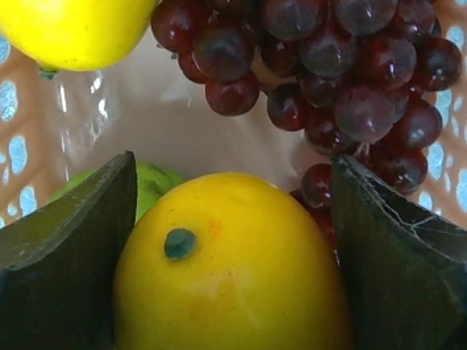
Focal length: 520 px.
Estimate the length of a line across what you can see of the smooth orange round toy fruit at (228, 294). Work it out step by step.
Real size ≈ 4.9 cm
Opposite edges: (115, 294), (344, 294)
Size in the image = 344 - 115 = 229 px
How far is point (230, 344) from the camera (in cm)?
9.4
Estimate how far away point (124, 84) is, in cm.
21.6
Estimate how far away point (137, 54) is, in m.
0.210
